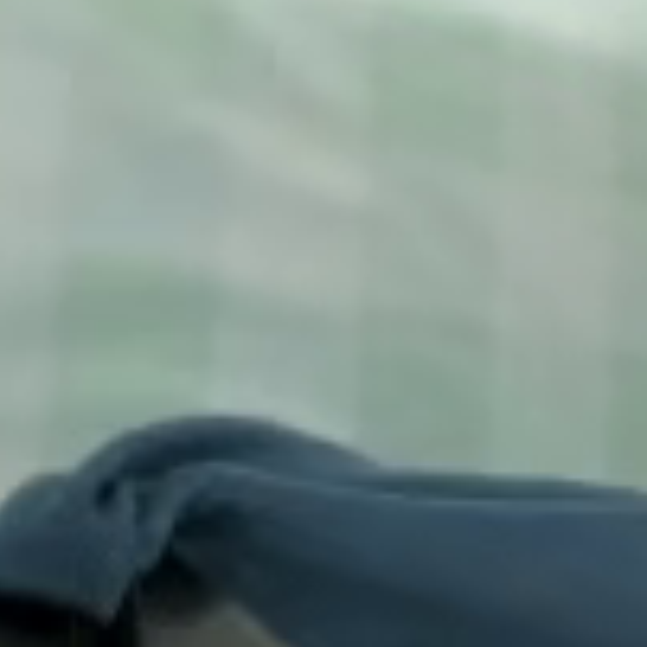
Question: What distance is the surface at (470, 112) from the camera at?
A: 828 mm B: 389 mm
Answer: B: 389 mm

Question: How far from the camera would you say the surface at (195, 381) is?
A: 685 mm B: 165 mm C: 336 mm D: 1396 mm
Answer: C: 336 mm

Question: Which one's nearer, the surface at (630, 291) or the surface at (201, 163)?
A: the surface at (630, 291) B: the surface at (201, 163)
Answer: B: the surface at (201, 163)

Question: what is distance of the surface at (381, 253) to the camera
A: 737 mm B: 184 mm C: 368 mm
Answer: C: 368 mm

Question: What's the camera depth reading for the surface at (265, 28)?
A: 232 mm B: 358 mm C: 848 mm D: 551 mm
Answer: B: 358 mm

Question: How far does the camera sit from the surface at (381, 195)?
A: 370 mm B: 637 mm C: 215 mm
Answer: A: 370 mm

